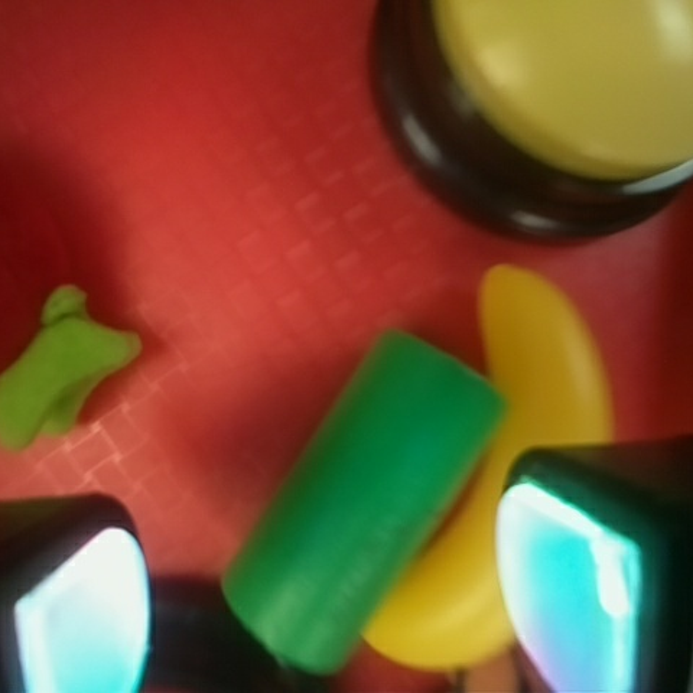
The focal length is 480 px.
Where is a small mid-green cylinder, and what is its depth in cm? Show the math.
Pixel: (364, 498)
Edge pixels: (267, 650), (455, 359)
Span in the image = √((455 − 267)² + (650 − 359)²) = 346 px
Actual span ≈ 6.2 cm
Distance from the camera = focal length × actual span ÷ span in the image = 480 × 6.2 ÷ 346 = 8.6 cm
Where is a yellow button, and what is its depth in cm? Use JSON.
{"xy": [591, 80], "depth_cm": 8.2}
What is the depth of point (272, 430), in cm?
11.1
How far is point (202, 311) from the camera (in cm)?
11.0
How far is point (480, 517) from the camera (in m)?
0.098
